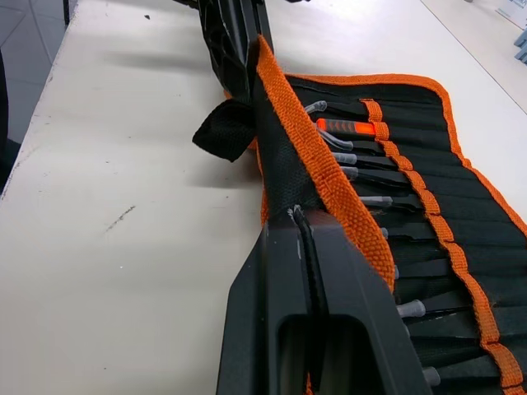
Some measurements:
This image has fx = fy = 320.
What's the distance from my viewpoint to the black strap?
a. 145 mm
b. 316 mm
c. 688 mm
a. 145 mm
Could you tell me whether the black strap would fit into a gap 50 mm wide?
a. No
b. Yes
b. Yes
